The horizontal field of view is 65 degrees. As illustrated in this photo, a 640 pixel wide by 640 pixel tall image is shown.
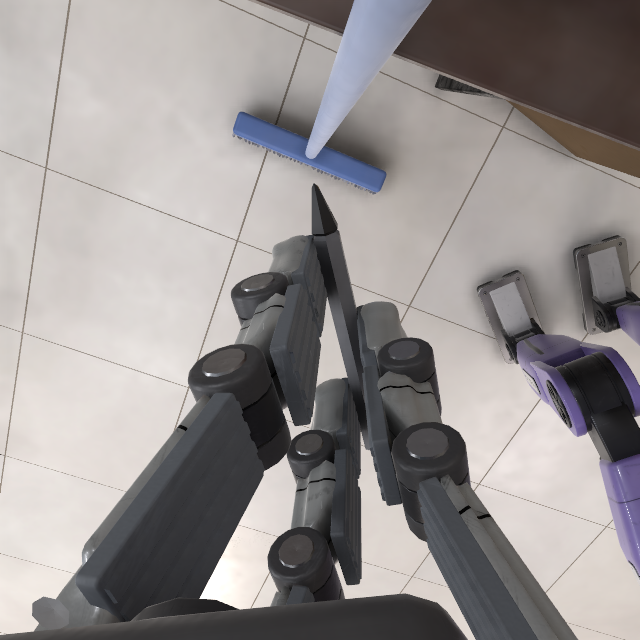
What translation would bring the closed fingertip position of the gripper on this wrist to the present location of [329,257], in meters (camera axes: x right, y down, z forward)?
(-0.007, -0.032, -0.005)

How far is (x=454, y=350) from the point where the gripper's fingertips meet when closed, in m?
1.046

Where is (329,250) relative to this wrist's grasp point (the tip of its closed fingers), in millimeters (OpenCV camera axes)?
(-7, -34, -6)

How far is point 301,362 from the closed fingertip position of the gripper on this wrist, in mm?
52

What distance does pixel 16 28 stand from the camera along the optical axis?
2.919 feet

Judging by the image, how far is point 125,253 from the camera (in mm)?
1071

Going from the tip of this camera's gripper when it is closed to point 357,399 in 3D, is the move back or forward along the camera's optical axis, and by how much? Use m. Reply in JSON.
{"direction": "forward", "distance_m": 0.020}

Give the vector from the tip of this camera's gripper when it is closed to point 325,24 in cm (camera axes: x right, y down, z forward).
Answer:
(-0.7, -15.3, 8.3)

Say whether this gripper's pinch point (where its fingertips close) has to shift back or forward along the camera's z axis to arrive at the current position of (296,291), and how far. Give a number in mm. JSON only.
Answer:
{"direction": "back", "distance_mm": 36}

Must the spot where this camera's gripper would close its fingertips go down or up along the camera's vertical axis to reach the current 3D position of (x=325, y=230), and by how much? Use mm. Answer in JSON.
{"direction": "up", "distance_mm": 39}

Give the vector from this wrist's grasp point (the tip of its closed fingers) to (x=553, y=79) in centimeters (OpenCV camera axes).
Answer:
(10.4, -13.1, 9.0)

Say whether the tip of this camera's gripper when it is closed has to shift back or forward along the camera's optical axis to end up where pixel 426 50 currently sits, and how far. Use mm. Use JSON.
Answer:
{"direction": "forward", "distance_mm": 86}

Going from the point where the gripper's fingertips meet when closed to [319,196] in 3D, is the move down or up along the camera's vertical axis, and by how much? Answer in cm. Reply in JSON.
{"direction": "up", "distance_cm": 4.9}

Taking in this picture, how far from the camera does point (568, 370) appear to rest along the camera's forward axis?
647 mm

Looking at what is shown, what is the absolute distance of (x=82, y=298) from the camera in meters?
1.121

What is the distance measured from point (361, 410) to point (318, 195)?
7.6cm

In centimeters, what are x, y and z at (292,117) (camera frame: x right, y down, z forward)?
(-5.2, -38.2, 94.3)

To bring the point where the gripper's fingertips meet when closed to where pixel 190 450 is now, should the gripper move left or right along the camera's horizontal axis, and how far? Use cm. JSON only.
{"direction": "left", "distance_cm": 2.9}
